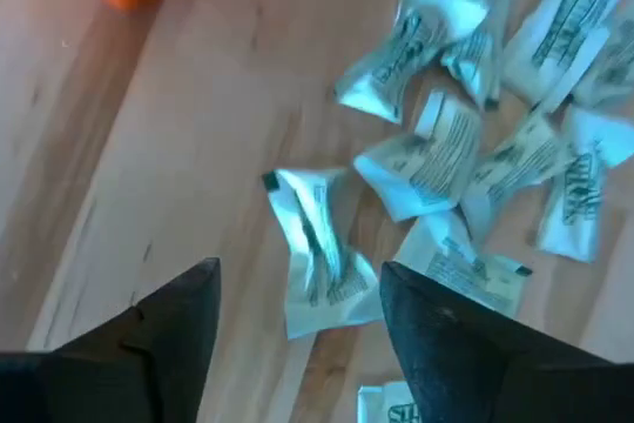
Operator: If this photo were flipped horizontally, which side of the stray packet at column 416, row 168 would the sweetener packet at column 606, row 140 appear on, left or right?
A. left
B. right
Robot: A
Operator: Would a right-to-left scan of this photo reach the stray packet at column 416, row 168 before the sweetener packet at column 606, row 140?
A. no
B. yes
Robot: A
